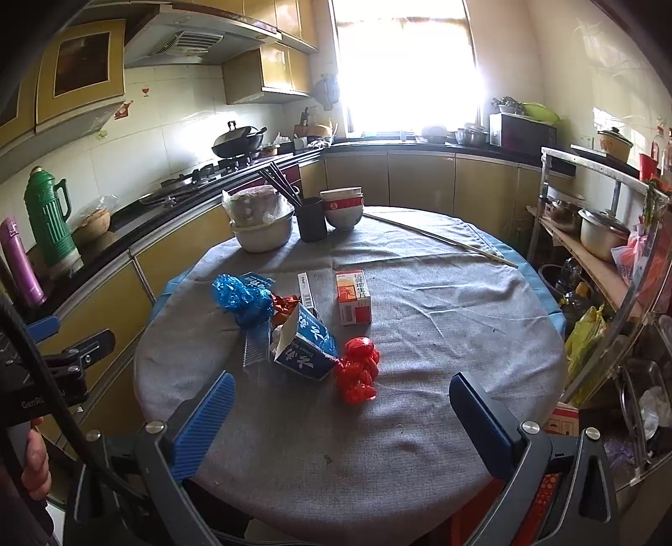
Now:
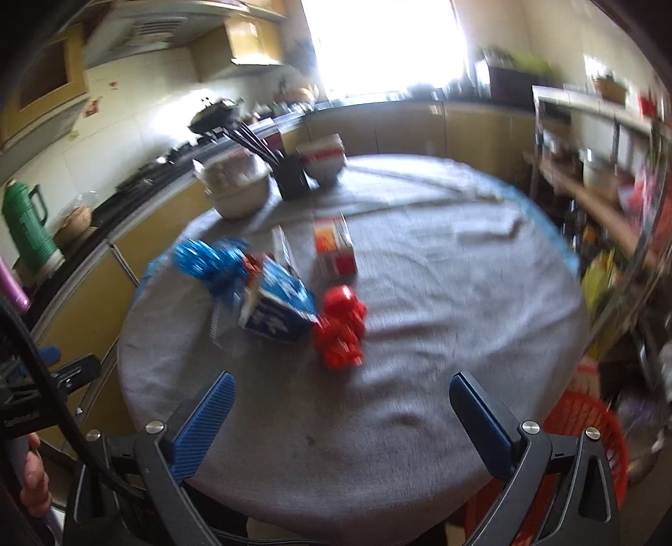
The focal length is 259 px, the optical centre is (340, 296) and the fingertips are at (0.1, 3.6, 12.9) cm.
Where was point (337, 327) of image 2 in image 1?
[356, 369]
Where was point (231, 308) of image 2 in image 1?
[258, 342]
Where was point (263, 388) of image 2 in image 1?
[287, 415]
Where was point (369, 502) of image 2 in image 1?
[375, 510]
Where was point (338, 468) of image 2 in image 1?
[350, 483]
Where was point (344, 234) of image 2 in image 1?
[363, 286]
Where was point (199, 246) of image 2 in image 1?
[234, 282]
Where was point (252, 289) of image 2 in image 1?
[284, 328]
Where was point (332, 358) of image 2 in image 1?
[352, 395]
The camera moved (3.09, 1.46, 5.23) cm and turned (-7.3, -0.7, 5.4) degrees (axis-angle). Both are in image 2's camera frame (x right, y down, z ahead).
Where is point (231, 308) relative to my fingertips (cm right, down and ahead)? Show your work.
Same point in image 1: (258, 342)
Lens distortion: too large to triangulate
Depth ≈ 28.3 cm
Right of the camera ≈ -12.7 cm
Down from the camera ≈ 1.4 cm
Offset = (right, down, depth) − fingertips = (-12.7, 1.4, 28.3) − (0.1, 3.6, 12.9) = (-12.8, -2.2, 15.4) cm
If I closed now, would that point be between the fingertips? no
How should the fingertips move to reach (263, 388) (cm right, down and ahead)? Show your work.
Same point in image 1: (287, 415)
Lens distortion: small
Corrected for the turn = (287, 415) rotated by (7.3, 0.7, -5.4) degrees = (302, 381)
Parallax in x = 302 − 263 = 39 px
Pixels from centre = 302 − 340 = -38 px
Depth = (focal length × move right − pixels from centre × move ahead) / parallax = (259 × 3.09 − (-38) × 5.23) / 39 = (800.31 − (-198.74)) / 39 = 999.05 / 39 = 25.6 cm
Right of the camera ≈ -8.2 cm
Down from the camera ≈ 9.8 cm
Offset = (right, down, depth) − fingertips = (-8.2, 9.8, 25.6) − (0.1, 3.6, 12.9) = (-8.3, 6.2, 12.7) cm
If I closed now, would that point be between the fingertips? no
